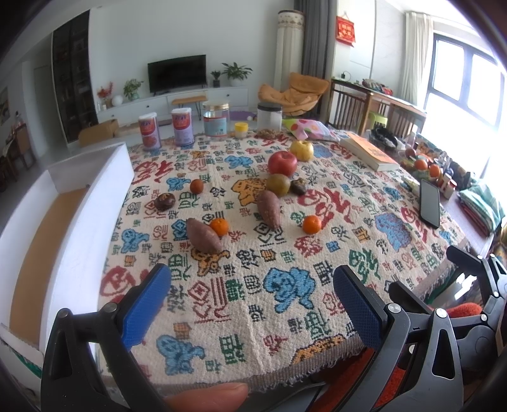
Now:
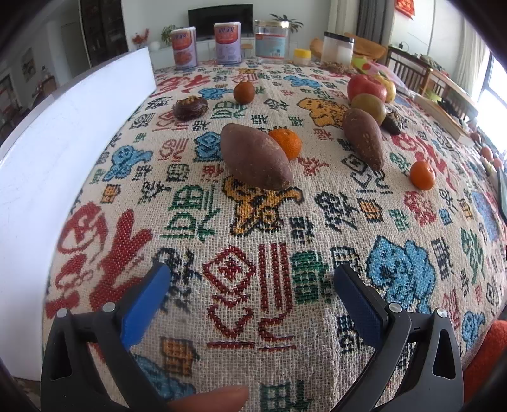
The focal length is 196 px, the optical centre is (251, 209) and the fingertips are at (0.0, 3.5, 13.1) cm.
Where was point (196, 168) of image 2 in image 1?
[176, 244]
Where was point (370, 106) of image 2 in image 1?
[276, 184]
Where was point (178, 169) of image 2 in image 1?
[167, 245]
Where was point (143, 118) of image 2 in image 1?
[133, 205]
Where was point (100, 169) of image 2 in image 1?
[116, 245]
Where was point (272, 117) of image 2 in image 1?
[215, 204]
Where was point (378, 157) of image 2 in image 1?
[273, 224]
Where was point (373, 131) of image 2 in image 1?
[271, 208]
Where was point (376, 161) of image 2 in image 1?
[272, 226]
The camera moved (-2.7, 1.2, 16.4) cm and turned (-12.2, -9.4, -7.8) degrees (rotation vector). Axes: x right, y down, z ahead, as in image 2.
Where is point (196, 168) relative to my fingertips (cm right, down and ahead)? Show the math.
In image 1: (176, 244)
Lens distortion: too large to triangulate
Depth ≈ 16.5 cm
Right of the camera ≈ -4.8 cm
Down from the camera ≈ -3.7 cm
From the fingertips = (right, down, depth) − fingertips = (-4.8, -3.7, 16.5) − (0.0, 3.5, 13.1) = (-4.8, -7.2, 3.4) cm
Between the fingers? no
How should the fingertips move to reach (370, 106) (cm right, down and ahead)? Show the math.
In image 1: (276, 184)
Lens distortion: too large to triangulate
Depth ≈ 18.7 cm
Right of the camera ≈ 15.1 cm
Down from the camera ≈ -13.0 cm
From the fingertips = (right, down, depth) − fingertips = (15.1, -13.0, 18.7) − (0.0, 3.5, 13.1) = (15.1, -16.5, 5.6) cm
Between the fingers? no
